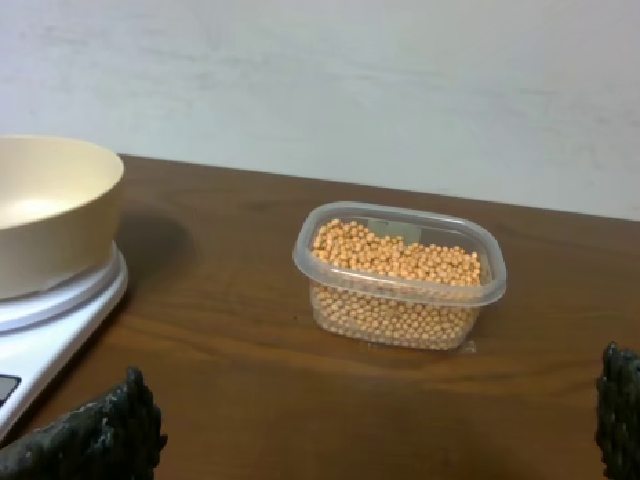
In image terms, is the white scale near (2, 344) left of the end effector?
Options: Yes | No
Answer: Yes
Let me know the depth of the white scale near (2, 344).
Options: 0.615 metres | 0.282 metres
Answer: 0.282 metres
